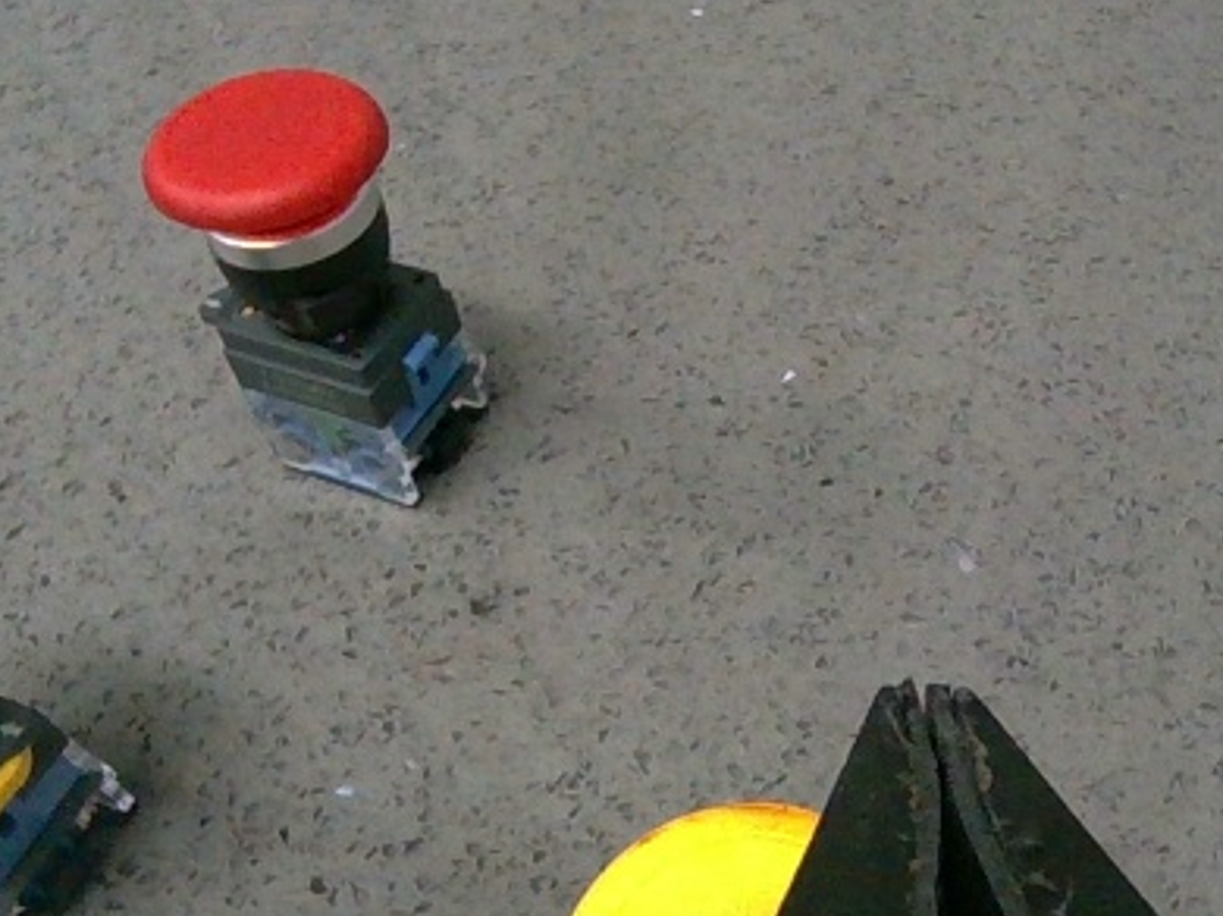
Q1. At a 3.5 inches opening, is the red button at [264, 155] narrow enough for the gripper fingers? Answer in JSON.
A1. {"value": true}

Q2. left or right: which way should the red button at [264, 155] move to be centred horizontally in the shot? Answer in JSON.
A2. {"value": "right"}

